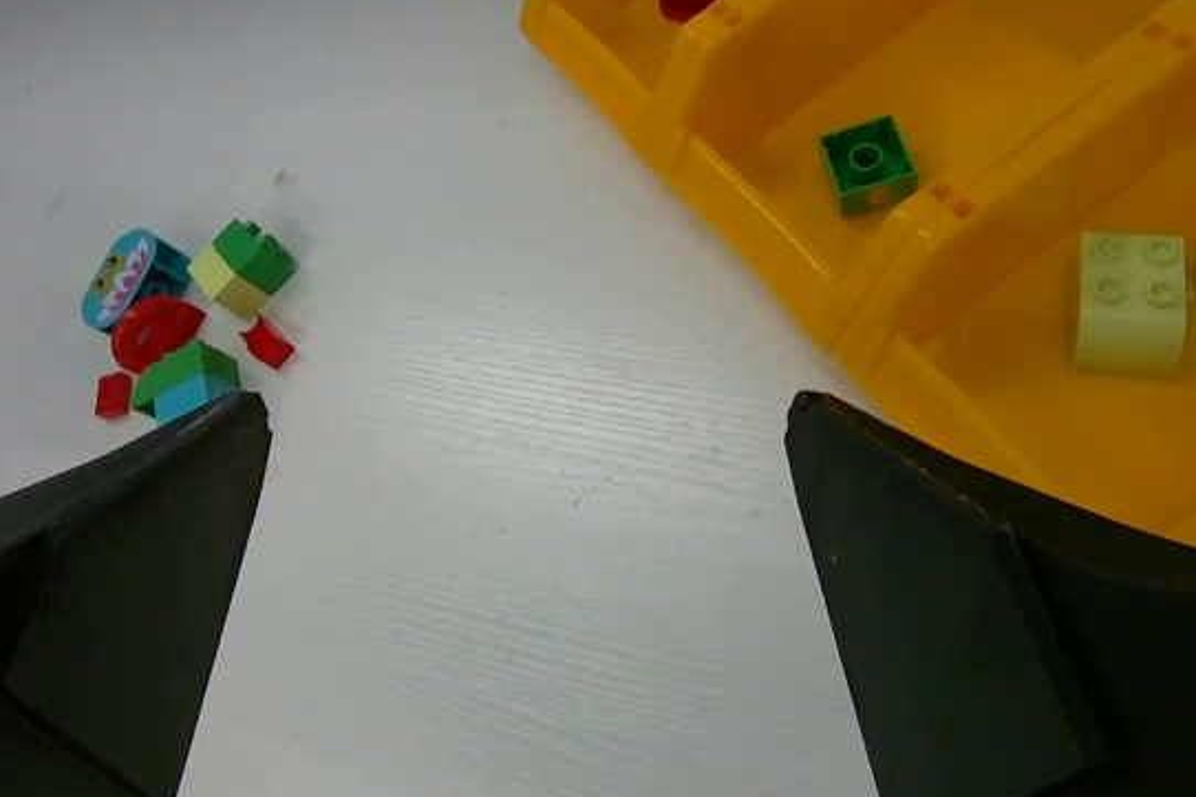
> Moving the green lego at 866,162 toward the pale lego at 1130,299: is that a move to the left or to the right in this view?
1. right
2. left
1
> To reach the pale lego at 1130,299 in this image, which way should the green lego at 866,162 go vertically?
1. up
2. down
2
